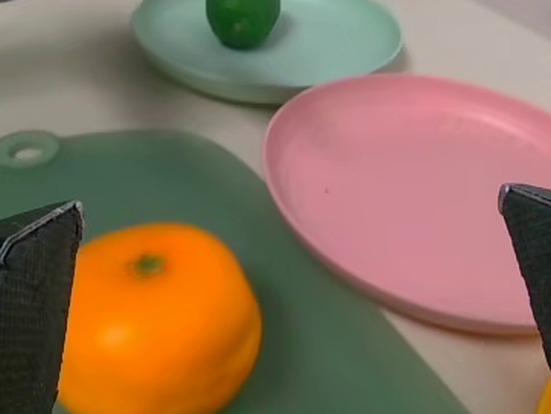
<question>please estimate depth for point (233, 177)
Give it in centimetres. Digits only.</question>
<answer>31.8</answer>
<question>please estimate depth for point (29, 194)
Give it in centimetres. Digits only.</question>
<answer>29.0</answer>
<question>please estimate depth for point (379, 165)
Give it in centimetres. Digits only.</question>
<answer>34.0</answer>
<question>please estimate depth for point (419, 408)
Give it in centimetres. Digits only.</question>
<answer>23.0</answer>
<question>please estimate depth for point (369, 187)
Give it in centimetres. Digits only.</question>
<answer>32.3</answer>
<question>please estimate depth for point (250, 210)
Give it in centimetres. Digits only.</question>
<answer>29.8</answer>
